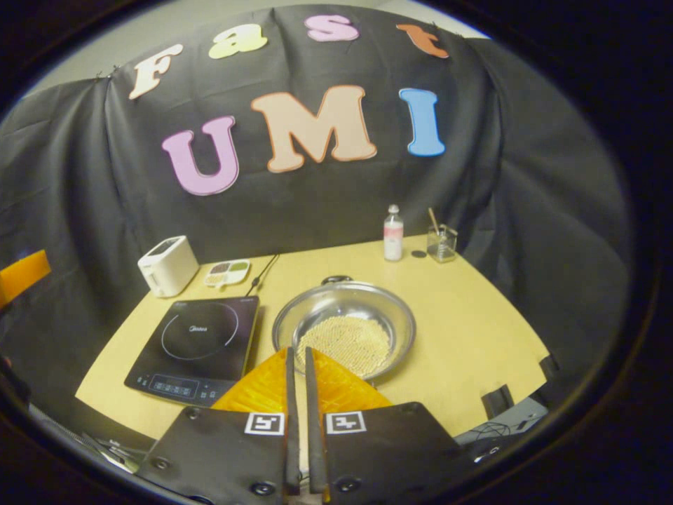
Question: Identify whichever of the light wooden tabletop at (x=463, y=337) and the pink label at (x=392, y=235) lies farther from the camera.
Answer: the pink label

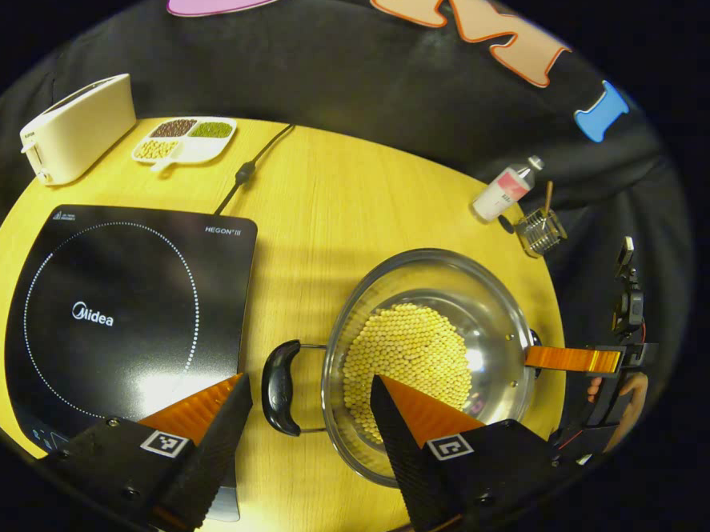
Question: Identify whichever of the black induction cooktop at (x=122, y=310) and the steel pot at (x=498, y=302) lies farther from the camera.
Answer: the steel pot

